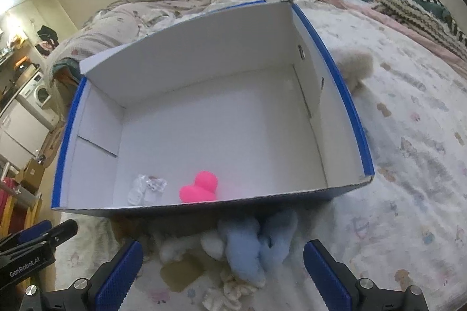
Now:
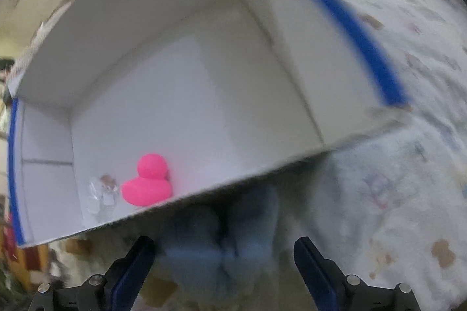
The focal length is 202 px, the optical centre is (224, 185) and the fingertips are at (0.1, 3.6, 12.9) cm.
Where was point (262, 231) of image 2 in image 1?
[287, 238]
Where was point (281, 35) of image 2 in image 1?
[320, 115]
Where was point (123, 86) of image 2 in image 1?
[185, 110]
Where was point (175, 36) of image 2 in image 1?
[238, 85]
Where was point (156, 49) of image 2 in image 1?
[220, 90]
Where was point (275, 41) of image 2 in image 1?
[312, 115]
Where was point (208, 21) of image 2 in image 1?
[268, 82]
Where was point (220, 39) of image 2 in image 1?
[274, 100]
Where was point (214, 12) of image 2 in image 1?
[273, 76]
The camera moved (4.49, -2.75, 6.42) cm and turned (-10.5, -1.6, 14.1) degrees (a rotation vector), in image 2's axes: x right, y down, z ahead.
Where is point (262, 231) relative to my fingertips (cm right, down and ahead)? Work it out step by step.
Same point in image 1: (287, 238)
Lens distortion: small
With the camera's turn undone = (287, 238) rotated by (10.5, 1.6, -14.1) degrees = (298, 183)
Disparity in y = 183 - 231 = -48 px
Pixels from centre = 183 - 185 = -2 px
Depth = (focal length · move down - pixels from centre · move ahead) / disparity = (202 · (-2.75) - (-2) · 6.42) / (-48) = (-555.5 - (-12.84)) / (-48) = -542.66 / (-48) = 11.3 cm
Right of the camera = (x - centre x) · depth / focal length = (262 - 224) · 11.3 / 202 = 2.1 cm
Down from the camera = (y - centre y) · depth / focal length = (231 - 185) · 11.3 / 202 = 2.6 cm
Offset = (right, down, depth) - fingertips = (2.1, 2.6, 11.3) - (0.1, 3.6, 12.9) = (2.0, -1.0, -1.6) cm
Between the fingers? maybe
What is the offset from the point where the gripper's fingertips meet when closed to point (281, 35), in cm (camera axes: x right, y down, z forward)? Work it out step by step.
Same point in image 1: (320, 115)
Lens distortion: large, but it mostly cancels out here
With the camera's turn undone = (320, 115) rotated by (10.5, 1.6, -14.1) degrees = (310, 44)
Disparity in x = 310 - 281 = 29 px
Pixels from centre = 310 - 224 = 86 px
Depth = (focal length · move right - pixels from centre · move ahead) / disparity = (202 · 4.49 - 86 · 6.42) / 29 = (906.98 - 552.12) / 29 = 354.86 / 29 = 12.2 cm
Right of the camera ≈ 4.5 cm
Down from the camera ≈ -11.9 cm
Offset = (right, down, depth) - fingertips = (4.5, -11.9, 12.2) - (0.1, 3.6, 12.9) = (4.4, -15.5, -0.7) cm
Between the fingers? no
